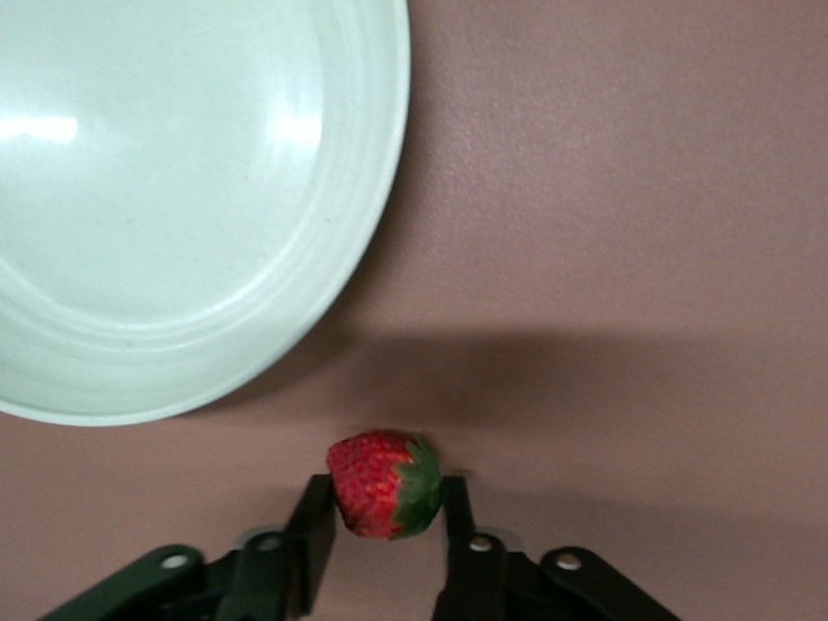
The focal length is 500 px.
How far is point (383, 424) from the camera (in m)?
0.16
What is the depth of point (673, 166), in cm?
14.3
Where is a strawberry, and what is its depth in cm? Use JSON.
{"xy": [382, 484], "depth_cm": 14.2}
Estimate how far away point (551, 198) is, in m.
0.15
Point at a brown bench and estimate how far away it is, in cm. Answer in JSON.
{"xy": [621, 219], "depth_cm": 14.7}
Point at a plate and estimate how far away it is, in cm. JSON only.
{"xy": [194, 375], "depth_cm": 15.0}
